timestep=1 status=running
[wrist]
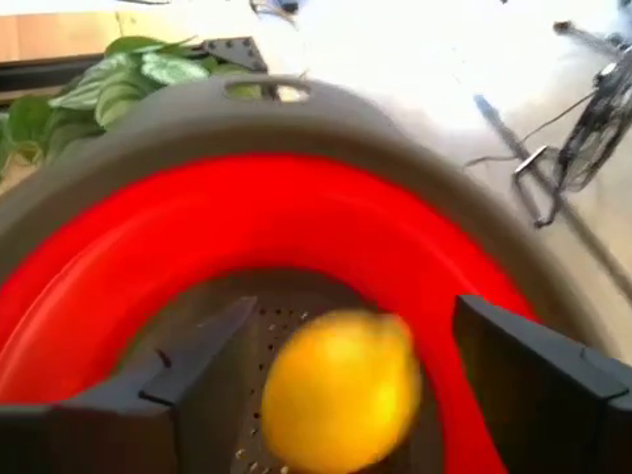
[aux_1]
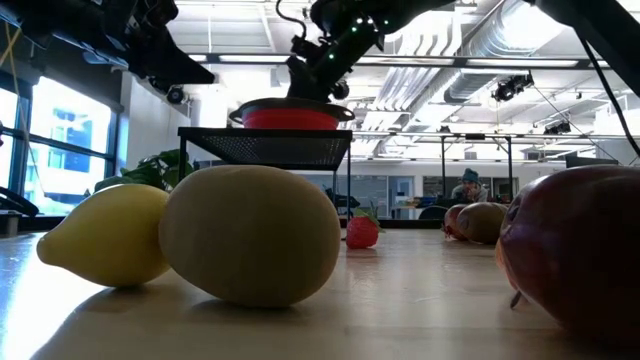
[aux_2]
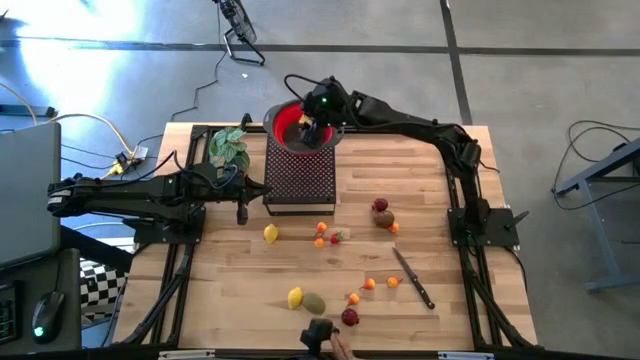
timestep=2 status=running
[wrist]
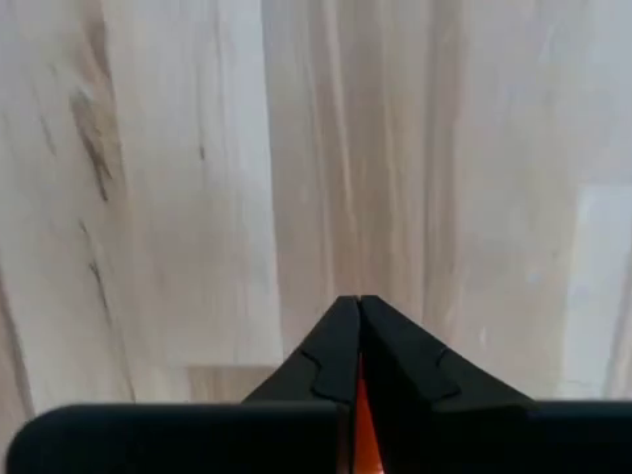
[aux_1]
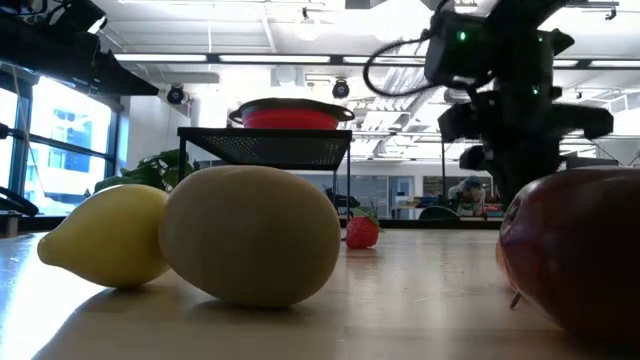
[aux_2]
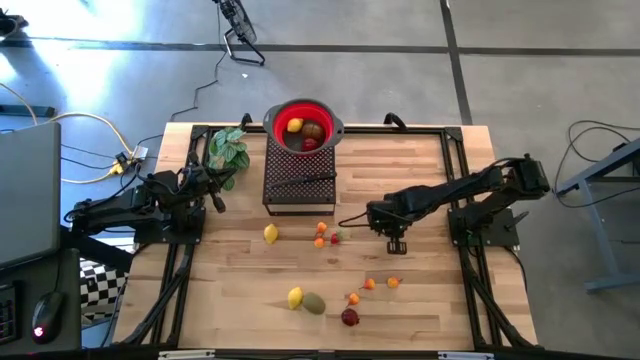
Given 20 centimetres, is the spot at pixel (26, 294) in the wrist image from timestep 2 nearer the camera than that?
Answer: yes
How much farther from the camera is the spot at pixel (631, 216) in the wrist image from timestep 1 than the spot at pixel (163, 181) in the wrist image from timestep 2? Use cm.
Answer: 157.8 centimetres
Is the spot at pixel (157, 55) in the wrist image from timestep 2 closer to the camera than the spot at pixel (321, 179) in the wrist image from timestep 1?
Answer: yes
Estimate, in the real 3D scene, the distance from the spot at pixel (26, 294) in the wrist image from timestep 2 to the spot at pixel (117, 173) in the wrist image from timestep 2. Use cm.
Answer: 5.2 centimetres
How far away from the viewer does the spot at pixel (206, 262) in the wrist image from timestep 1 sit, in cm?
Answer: 17.8 centimetres
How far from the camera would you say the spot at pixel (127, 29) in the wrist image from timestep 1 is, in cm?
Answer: 49.7 centimetres
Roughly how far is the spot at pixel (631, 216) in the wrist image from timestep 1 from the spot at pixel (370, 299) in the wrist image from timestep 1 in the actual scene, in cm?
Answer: 197.5 centimetres
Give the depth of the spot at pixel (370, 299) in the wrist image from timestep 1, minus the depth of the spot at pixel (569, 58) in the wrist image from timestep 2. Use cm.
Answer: 7.3 centimetres
